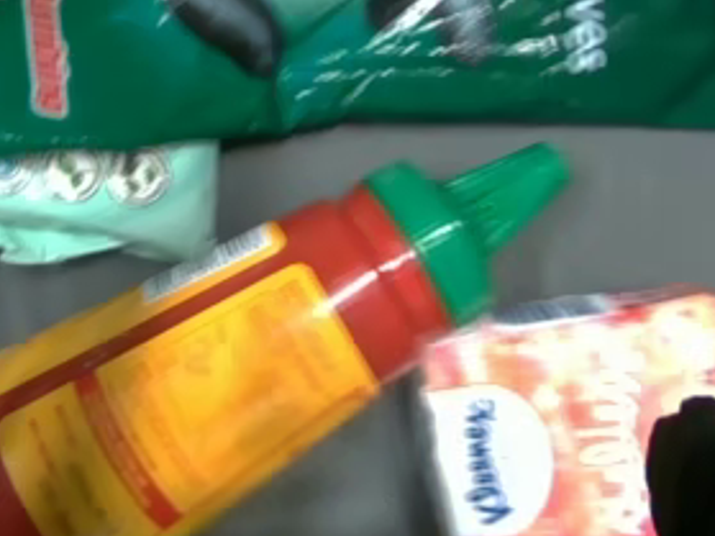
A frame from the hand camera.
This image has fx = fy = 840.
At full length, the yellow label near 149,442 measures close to 7.2 centimetres.
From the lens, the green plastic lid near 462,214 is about 18.0 centimetres away.
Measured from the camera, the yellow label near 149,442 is 16.4 centimetres away.
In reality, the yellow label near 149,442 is 3.8 centimetres wide.
